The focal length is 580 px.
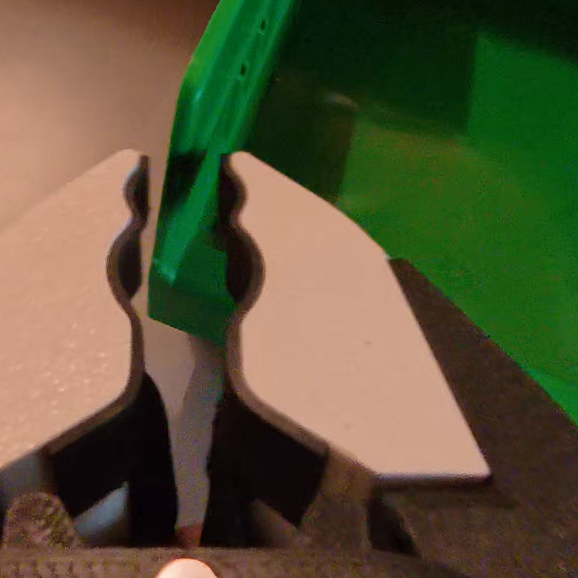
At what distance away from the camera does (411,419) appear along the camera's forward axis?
0.077 meters

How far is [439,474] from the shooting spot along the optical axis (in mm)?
72

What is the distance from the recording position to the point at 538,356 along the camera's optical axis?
0.231 meters

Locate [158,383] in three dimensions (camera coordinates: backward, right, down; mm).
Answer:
(-187, -43, 29)

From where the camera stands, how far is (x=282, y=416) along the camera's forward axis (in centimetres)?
7.4

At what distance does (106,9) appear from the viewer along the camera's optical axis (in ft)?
0.861

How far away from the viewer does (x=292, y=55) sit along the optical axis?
0.888 ft

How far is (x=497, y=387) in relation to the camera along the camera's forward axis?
0.272ft

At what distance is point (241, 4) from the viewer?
129 millimetres

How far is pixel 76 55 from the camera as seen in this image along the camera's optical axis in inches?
9.54
